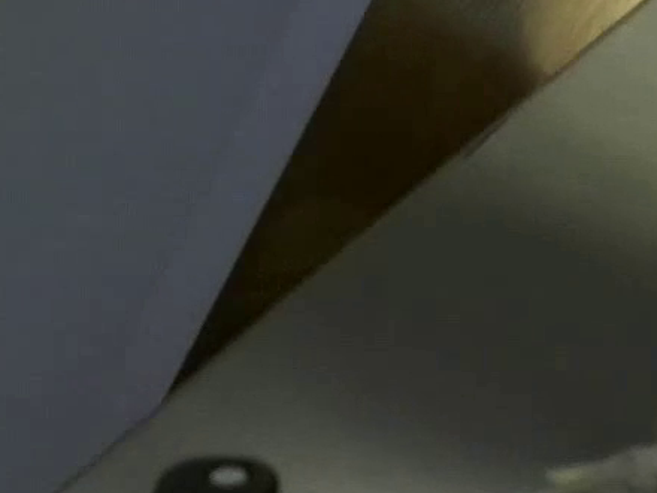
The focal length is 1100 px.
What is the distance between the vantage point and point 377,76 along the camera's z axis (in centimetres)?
40.7

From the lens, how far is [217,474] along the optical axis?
0.418 feet

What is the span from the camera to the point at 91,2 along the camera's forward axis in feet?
1.537

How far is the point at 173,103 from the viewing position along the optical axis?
43.6 centimetres

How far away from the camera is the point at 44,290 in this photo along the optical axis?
466mm

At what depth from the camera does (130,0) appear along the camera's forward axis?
45.5cm

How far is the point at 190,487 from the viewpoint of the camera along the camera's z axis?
124 mm

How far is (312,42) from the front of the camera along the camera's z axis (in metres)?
0.380
